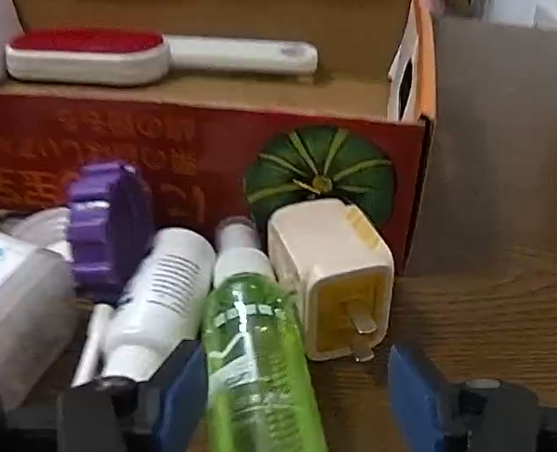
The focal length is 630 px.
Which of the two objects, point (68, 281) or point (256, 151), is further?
point (256, 151)

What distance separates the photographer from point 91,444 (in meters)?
0.077

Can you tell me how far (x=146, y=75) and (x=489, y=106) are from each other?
0.237 meters

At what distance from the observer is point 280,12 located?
424mm

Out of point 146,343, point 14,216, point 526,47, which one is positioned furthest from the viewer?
point 526,47

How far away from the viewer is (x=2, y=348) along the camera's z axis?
7.03 inches

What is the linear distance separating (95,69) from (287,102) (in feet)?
0.442

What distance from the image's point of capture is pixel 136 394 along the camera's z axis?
0.317 feet

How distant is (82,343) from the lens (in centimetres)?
22.0

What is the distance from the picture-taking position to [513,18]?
1611 millimetres

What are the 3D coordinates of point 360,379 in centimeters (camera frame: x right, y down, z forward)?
(2.8, 5.3, 21.2)

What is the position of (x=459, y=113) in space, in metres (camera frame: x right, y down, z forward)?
(0.120, -0.074, 0.402)

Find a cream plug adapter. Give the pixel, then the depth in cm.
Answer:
(335, 281), 19.7 cm

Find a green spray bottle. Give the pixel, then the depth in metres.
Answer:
[267, 399], 0.164 metres

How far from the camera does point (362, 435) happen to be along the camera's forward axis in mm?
191

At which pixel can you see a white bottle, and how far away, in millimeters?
[161, 298], 206 millimeters

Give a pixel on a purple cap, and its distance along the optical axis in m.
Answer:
[102, 226], 0.209 m

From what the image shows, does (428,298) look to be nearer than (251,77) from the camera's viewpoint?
Yes

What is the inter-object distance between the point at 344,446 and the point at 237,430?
46 millimetres

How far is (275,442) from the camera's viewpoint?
0.154 m

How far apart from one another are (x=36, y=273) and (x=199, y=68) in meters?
0.272
